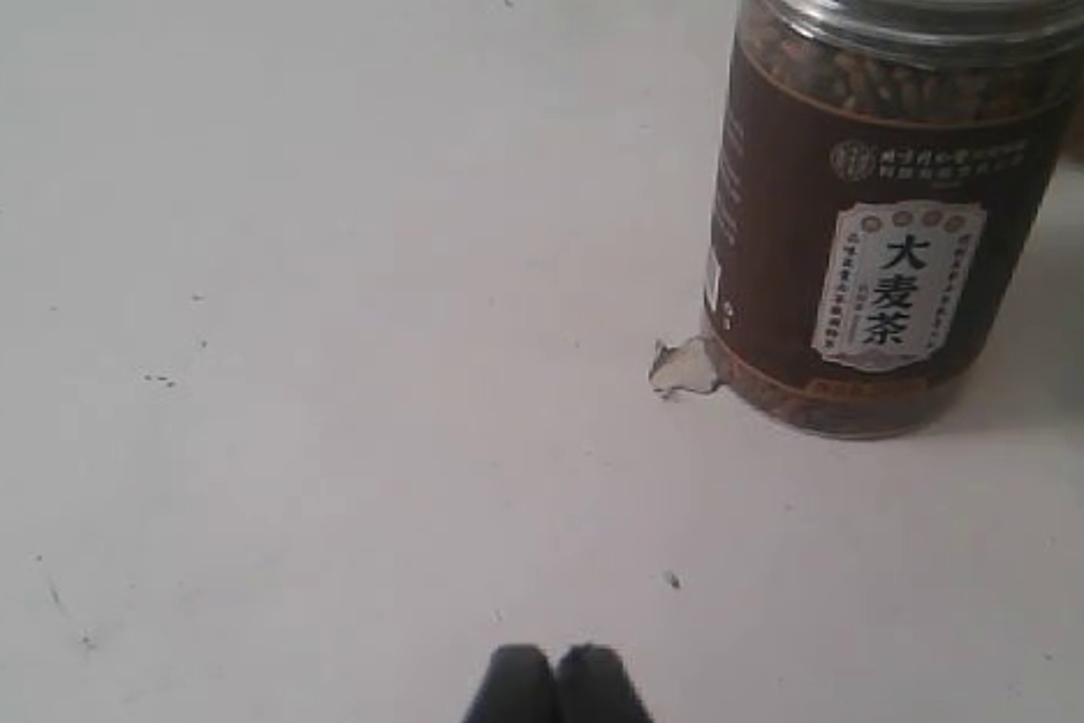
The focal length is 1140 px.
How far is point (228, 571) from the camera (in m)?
0.268
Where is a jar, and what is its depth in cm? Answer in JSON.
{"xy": [909, 54], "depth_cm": 21.1}
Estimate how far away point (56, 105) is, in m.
0.402
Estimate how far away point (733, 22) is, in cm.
43.3
